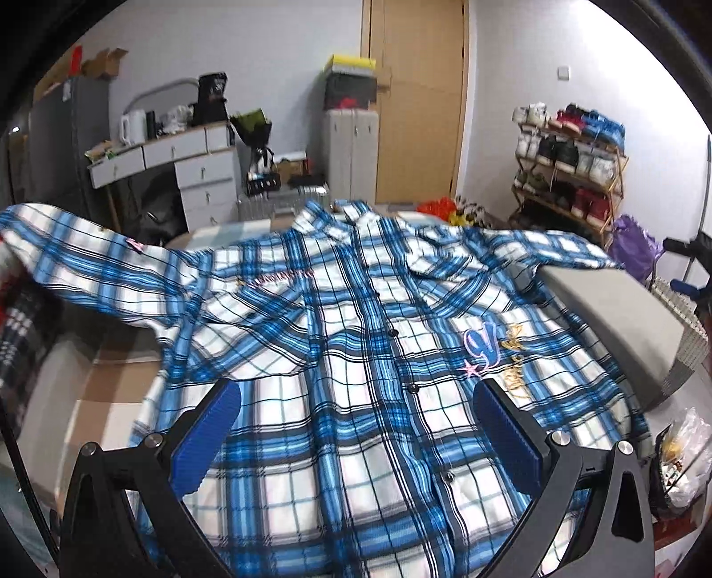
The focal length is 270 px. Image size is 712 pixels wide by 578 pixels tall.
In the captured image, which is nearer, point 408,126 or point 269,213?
point 269,213

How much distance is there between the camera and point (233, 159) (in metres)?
1.249

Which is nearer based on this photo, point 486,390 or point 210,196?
point 486,390

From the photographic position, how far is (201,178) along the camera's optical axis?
4.038 ft

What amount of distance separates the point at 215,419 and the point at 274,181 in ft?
4.446

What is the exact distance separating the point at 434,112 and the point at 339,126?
991mm

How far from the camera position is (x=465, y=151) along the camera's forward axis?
2.005 meters

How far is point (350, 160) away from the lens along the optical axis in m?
1.454

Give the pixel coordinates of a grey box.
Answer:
(623, 311)

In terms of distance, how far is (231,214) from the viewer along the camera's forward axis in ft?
4.640

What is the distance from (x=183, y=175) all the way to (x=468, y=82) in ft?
7.296

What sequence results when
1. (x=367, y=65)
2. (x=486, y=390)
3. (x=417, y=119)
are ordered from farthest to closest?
(x=417, y=119)
(x=367, y=65)
(x=486, y=390)

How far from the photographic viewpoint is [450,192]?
2250 mm

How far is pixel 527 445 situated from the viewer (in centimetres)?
6.1

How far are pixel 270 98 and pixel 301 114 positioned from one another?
255 millimetres

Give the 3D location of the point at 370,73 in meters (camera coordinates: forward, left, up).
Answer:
(1.215, -0.079, 1.360)

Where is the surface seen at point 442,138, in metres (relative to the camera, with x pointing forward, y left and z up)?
(1.913, -0.707, 1.359)

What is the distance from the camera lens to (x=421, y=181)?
2.123 metres
